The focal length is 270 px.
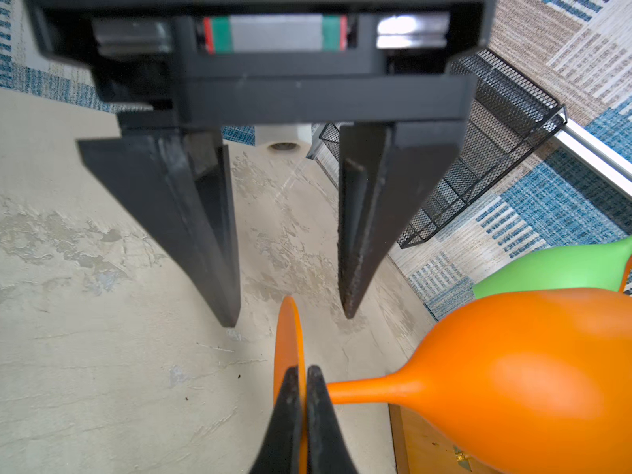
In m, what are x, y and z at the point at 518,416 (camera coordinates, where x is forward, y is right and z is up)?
(0.103, 0.074, -0.062)

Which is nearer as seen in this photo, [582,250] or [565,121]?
[582,250]

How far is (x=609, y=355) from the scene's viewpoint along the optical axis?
105 millimetres

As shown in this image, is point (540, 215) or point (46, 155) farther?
point (540, 215)

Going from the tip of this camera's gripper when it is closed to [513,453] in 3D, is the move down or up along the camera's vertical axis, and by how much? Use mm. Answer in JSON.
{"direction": "down", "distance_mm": 26}

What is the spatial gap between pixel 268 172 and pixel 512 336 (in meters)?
0.510

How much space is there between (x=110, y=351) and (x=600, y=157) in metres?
0.686

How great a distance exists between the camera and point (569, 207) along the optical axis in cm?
50.0

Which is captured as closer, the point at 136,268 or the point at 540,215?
the point at 136,268

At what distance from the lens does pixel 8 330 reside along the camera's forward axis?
183 millimetres

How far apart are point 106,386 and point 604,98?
2.479 feet

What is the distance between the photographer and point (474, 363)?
0.365 ft

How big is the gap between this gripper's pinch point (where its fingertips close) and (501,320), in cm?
9.4

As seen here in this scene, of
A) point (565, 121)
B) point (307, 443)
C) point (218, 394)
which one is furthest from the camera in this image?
point (565, 121)

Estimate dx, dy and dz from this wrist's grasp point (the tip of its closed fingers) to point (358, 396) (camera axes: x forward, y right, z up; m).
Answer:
(0.016, 0.023, -0.011)

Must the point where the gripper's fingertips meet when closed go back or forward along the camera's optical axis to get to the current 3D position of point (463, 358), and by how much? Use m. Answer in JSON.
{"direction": "forward", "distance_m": 0.019}

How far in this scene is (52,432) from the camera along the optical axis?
169 millimetres

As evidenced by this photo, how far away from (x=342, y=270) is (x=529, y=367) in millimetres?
77

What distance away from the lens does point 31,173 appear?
0.259 meters

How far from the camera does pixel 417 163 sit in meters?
0.064

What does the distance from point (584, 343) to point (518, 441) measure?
43 mm

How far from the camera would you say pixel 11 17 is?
1.025 ft

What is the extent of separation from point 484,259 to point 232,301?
0.618m

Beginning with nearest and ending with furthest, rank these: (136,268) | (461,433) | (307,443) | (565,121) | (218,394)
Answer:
(307,443)
(461,433)
(218,394)
(136,268)
(565,121)

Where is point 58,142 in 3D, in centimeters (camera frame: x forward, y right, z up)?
(29.9, -30.6, 10.5)

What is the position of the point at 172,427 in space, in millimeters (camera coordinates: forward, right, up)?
(210, -116, -143)

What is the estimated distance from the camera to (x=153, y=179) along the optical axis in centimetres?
5.8
